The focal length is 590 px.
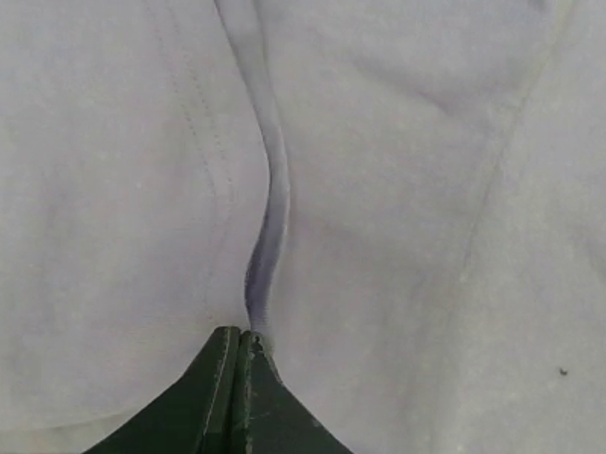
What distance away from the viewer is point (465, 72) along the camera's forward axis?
193 mm

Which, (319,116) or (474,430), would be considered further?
(474,430)

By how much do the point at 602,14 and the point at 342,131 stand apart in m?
0.089

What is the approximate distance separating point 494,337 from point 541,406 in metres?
0.032

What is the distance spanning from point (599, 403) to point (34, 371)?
0.202 m

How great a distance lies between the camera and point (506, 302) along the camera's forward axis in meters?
0.207

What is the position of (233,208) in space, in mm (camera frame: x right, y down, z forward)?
(-23, -6, 195)

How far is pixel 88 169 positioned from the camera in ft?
0.632

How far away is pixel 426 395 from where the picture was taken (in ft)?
0.697

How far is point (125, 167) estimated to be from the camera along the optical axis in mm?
193

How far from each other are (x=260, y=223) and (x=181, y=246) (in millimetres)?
28

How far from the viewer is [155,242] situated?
0.197m

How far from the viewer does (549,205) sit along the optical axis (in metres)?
0.201

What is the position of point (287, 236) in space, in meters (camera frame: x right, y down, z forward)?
(-0.005, 0.003, 0.201)

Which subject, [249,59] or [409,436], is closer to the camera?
[249,59]

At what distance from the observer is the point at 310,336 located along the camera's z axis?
0.680 feet

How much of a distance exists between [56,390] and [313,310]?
9.6 centimetres

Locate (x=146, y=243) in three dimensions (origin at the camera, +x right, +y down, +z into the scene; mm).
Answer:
(-53, 6, 197)

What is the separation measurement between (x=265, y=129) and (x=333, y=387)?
9.4 cm

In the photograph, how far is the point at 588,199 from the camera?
0.660 ft

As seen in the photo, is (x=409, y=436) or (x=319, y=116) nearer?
(x=319, y=116)
